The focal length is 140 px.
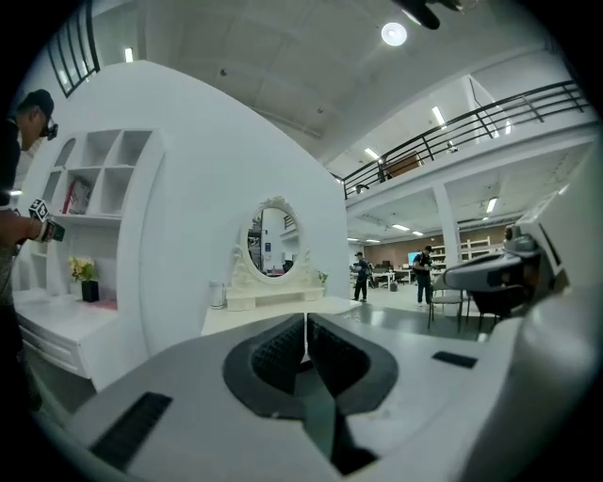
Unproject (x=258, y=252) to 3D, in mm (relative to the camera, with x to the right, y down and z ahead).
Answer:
(-348, 84, 1060)

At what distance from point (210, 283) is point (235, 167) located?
3.033 feet

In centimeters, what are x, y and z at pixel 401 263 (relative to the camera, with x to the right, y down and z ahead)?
(483.7, 104.9, 615.9)

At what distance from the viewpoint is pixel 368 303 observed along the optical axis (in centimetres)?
366.3

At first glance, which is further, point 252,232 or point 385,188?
point 385,188

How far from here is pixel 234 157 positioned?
1034 millimetres

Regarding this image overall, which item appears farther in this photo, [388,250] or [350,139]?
[388,250]

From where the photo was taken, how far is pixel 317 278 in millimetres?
1247

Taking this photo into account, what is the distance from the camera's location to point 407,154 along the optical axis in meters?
2.711

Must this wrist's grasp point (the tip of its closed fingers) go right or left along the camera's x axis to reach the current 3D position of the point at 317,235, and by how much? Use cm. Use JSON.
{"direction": "right", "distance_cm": 12.0}

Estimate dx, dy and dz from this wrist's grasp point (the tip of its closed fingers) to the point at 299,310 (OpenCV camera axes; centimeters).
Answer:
(-3.8, 38.9, 75.3)

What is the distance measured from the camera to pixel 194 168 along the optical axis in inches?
33.99

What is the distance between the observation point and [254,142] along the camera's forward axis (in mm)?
1154

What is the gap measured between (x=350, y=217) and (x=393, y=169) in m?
1.772

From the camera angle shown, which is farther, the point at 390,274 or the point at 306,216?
the point at 390,274

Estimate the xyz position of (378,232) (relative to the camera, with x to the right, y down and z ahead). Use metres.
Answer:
(3.179, -0.384, 5.647)

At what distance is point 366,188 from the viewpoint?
3693 mm

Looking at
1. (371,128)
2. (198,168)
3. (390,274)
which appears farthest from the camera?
(390,274)

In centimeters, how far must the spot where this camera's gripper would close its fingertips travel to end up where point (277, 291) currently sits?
97.7

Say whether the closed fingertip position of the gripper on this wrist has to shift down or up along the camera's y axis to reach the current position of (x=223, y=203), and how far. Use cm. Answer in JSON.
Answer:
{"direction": "up", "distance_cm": 34.0}

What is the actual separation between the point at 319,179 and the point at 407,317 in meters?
3.039

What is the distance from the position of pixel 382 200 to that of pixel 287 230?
285.2cm

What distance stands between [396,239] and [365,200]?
4.152m

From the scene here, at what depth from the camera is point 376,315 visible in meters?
2.638

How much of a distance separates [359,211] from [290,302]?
339.7 centimetres

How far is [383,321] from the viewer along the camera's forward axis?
90.70 inches

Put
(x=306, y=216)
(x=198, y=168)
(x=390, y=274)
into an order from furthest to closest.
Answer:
(x=390, y=274)
(x=306, y=216)
(x=198, y=168)
